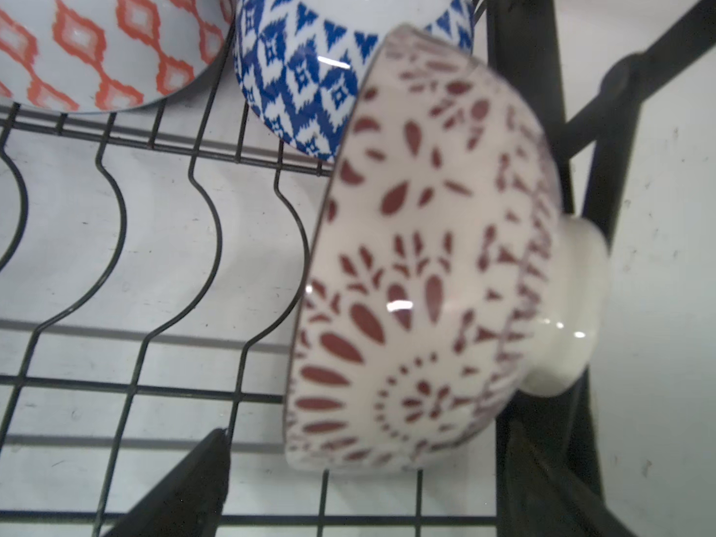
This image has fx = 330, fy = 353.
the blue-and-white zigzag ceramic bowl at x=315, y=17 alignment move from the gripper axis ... 2.0 centimetres to the left / 10.6 centimetres up
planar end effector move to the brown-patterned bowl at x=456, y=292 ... 1.3 centimetres to the right / 6.0 centimetres up
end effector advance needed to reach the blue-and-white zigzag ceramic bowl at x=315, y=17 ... 7.5 centimetres
